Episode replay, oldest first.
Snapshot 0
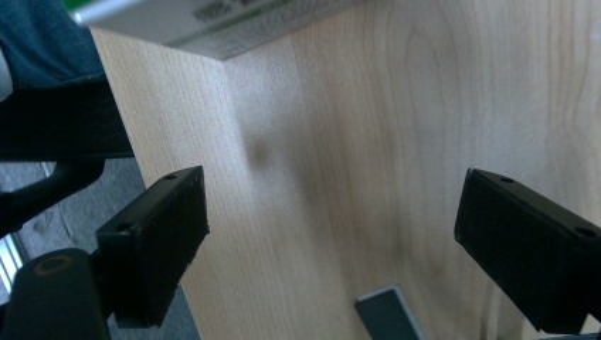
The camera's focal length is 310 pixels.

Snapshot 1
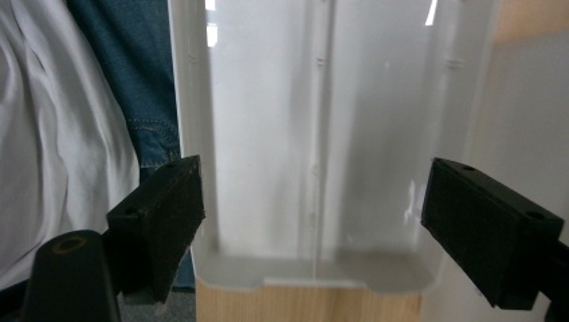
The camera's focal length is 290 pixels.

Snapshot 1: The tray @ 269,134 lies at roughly 20 centimeters from the camera.
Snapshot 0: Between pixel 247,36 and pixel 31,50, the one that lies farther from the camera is pixel 31,50.
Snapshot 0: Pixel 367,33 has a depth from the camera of 12 centimeters.
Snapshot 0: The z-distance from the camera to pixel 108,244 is 6 centimeters.
